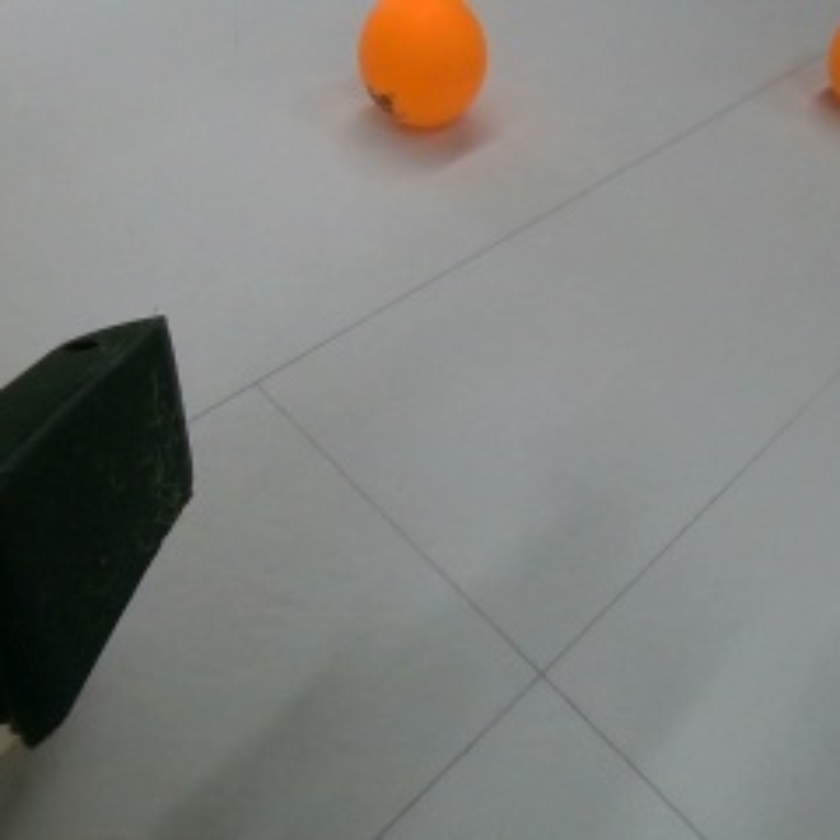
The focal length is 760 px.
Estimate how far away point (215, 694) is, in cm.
13.3
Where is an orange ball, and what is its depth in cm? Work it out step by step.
Location: (421, 47)
Endpoints: (362, 64), (484, 64)
Size in pixels = 484 - 362 = 122 px
Physical size ≈ 3.7 cm
Distance from the camera = focal length × physical size / size in pixels = 760 × 3.7 / 122 = 23.0 cm
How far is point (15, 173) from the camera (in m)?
0.218
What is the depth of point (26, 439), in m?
0.066
